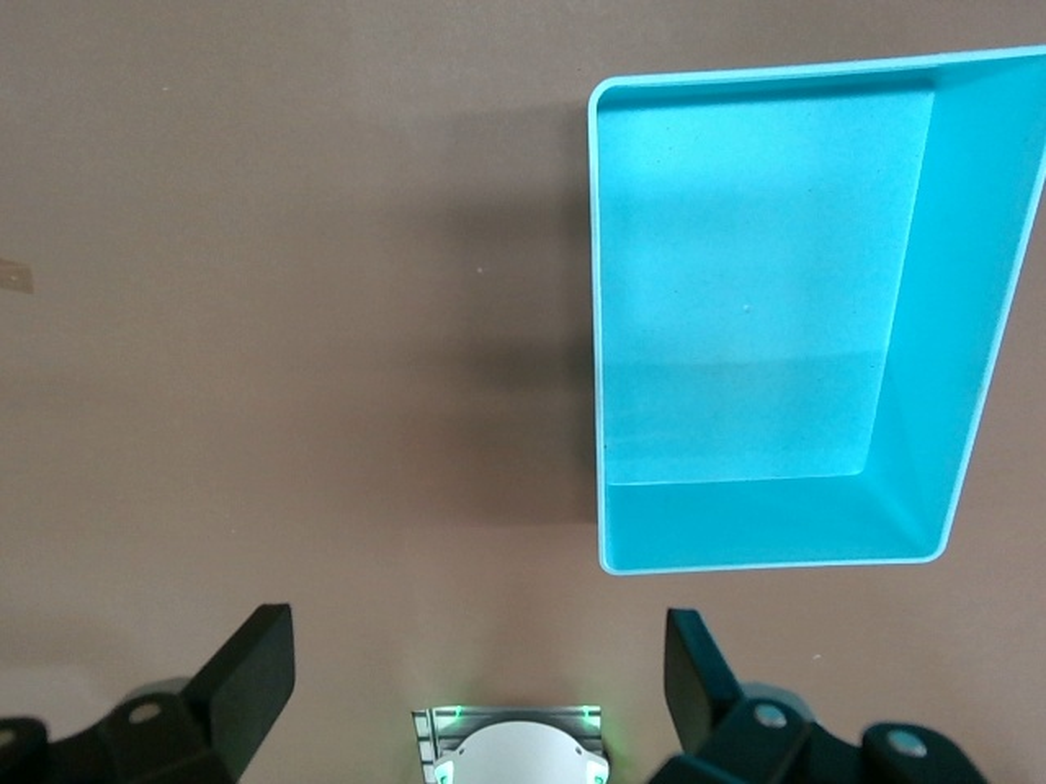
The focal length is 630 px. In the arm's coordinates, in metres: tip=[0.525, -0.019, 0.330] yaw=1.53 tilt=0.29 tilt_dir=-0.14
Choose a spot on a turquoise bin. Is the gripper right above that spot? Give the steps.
Turquoise bin: at (811, 229)
Where the gripper would land: (519, 299)
Offset right in the picture ≈ 0.205 m
Offset up in the picture ≈ 0.052 m
Picture right, in the arm's axes = (cos(yaw), sin(yaw)) = (cos(1.53), sin(1.53)) = (0.041, 0.999)
Picture up, in the arm's axes = (-sin(yaw), cos(yaw)) = (-0.999, 0.041)
Move = offset right × picture right + offset up × picture up = 0.205 × (0.041, 0.999) + 0.052 × (-0.999, 0.041) = (-0.044, 0.207) m
Goal = tip + move = (0.525, -0.019) + (-0.044, 0.207) = (0.481, 0.188) m
Length of the move = √((-0.044)² + 0.207²) = 0.212 m
Lined up (within 0.02 m)? 0.212 ≥ 0.02, so no
